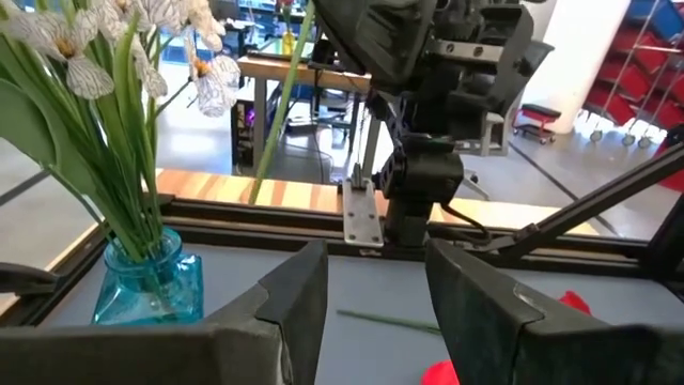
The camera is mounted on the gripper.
Q1. How far from the camera would you say the point at 397,190 is?
(a) 21 centimeters (b) 10 centimeters (c) 41 centimeters
A1. c

Q2. How much further away from here is the point at 558,15 than the point at 4,274?
(a) 1086 centimeters (b) 1901 centimeters (c) 355 centimeters (d) 621 centimeters
A2. c

Q3. Along the viewing direction, how far away is the point at 99,101?
(a) 14 centimeters (b) 22 centimeters
A3. a

Q4. How far apart are the point at 352,58 and the point at 48,36 in real space, point to point?
(a) 25 centimeters (b) 11 centimeters (c) 16 centimeters
A4. c

Q5. Tell me the distance from the viewpoint to the point at 352,58.
(a) 24 centimeters (b) 50 centimeters
A5. a

